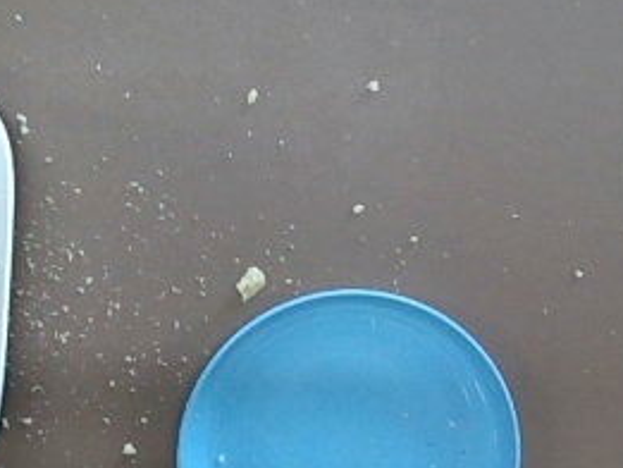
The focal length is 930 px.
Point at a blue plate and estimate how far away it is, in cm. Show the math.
Pixel: (352, 423)
Endpoints: (180, 454), (519, 454)
Size in pixels = 519 - 180 = 339 px
Actual size ≈ 19.8 cm
Distance = focal length × actual size / size in pixels = 930 × 19.8 / 339 = 54.3 cm
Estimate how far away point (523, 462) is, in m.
0.564
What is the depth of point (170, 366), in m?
0.543
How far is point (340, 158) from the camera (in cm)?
52.8
